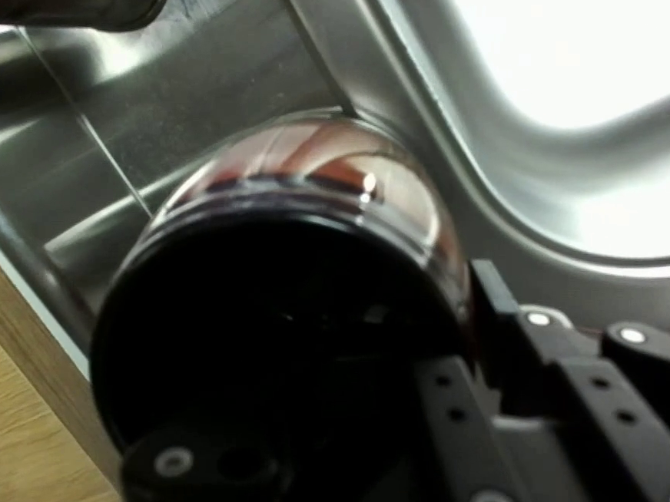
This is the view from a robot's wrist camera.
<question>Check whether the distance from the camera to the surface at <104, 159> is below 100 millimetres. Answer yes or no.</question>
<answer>No</answer>
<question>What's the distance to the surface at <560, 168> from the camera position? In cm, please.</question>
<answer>Roughly 31.1 centimetres.</answer>
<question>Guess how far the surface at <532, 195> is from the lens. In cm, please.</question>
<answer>28.1 centimetres, roughly.</answer>
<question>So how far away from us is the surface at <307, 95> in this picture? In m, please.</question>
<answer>Maybe 0.207 metres.</answer>
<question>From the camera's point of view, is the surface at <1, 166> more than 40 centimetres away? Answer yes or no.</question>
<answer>No</answer>
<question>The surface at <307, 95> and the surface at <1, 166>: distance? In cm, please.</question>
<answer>About 10.6 centimetres.</answer>
